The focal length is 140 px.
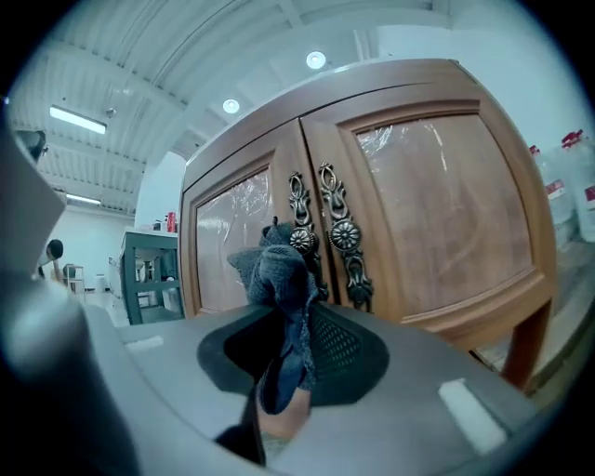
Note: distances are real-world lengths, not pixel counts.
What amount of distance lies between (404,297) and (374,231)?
0.215 ft

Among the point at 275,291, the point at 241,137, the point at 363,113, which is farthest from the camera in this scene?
the point at 241,137

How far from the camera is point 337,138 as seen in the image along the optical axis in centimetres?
12.8

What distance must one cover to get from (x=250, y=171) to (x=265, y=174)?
0.084ft

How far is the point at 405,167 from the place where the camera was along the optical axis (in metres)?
0.103

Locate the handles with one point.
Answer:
(345,235)

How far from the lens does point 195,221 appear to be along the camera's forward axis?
8.95 inches

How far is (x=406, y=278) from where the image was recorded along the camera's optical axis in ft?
0.333

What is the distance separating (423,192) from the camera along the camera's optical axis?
0.096m

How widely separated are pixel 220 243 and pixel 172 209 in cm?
407.1

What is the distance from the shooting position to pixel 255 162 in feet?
0.561

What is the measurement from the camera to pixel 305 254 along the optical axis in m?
0.116

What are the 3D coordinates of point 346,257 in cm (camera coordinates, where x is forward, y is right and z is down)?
(11.8, 4.2, 2.1)

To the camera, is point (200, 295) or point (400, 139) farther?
point (200, 295)

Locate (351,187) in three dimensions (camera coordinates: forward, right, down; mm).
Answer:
(120, 49, -43)

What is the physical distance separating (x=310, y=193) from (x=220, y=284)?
0.587ft

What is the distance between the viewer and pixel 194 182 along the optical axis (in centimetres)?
23.5

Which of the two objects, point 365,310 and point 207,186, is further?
point 207,186

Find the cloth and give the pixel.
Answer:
(272, 271)
